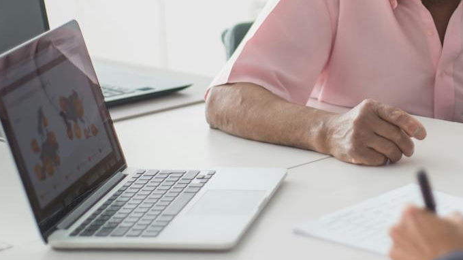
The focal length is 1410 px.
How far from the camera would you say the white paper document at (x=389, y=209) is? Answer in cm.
172
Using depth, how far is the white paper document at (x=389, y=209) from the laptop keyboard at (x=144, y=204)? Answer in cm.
30
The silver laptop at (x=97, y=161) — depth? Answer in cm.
176
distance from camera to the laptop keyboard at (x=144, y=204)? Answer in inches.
68
